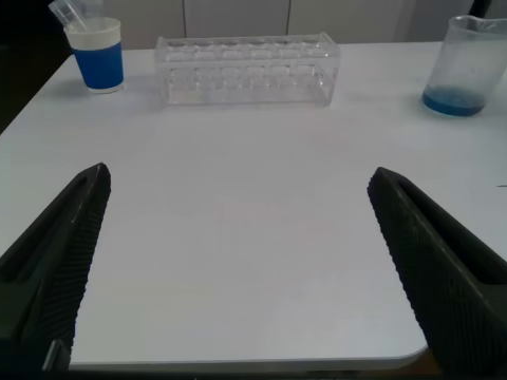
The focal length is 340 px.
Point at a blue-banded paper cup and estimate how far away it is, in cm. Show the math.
Position in the image: (97, 45)
Opposite edges: (89, 20), (116, 90)
Size in the image = √((116 - 89)² + (90 - 20)²) = 75 px
Real size ≈ 10.5 cm
Distance from the camera = focal length × real size / size in the image = 340 × 10.5 / 75 = 47.6 cm
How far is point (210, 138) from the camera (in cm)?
41.2
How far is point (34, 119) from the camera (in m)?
0.463
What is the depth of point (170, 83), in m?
0.464
